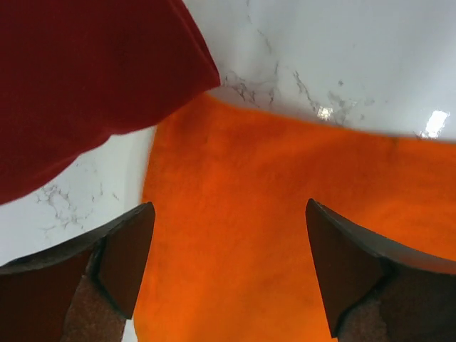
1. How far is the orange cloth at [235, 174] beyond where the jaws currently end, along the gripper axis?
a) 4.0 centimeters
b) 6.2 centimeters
b) 6.2 centimeters
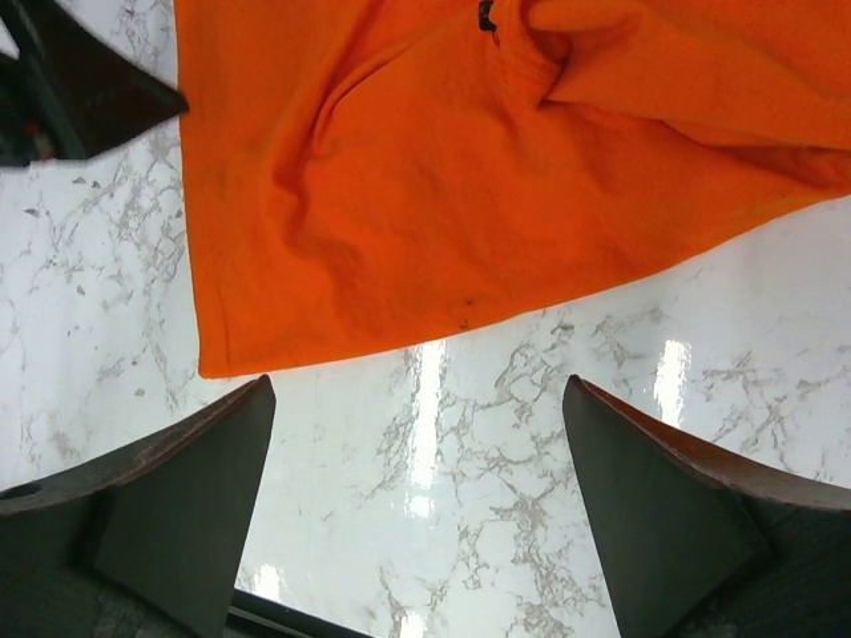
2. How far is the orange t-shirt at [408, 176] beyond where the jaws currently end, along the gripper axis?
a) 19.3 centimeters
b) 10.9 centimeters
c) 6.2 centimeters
a) 19.3 centimeters
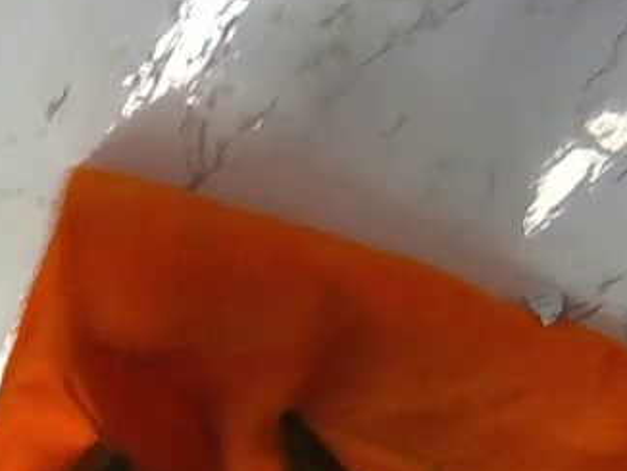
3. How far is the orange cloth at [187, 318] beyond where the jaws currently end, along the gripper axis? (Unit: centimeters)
0.9 centimeters
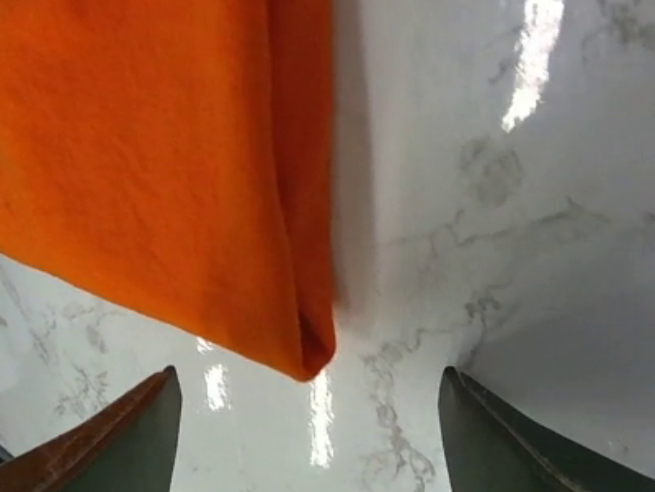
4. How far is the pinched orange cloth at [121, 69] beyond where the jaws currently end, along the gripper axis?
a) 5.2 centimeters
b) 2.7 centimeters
a) 5.2 centimeters
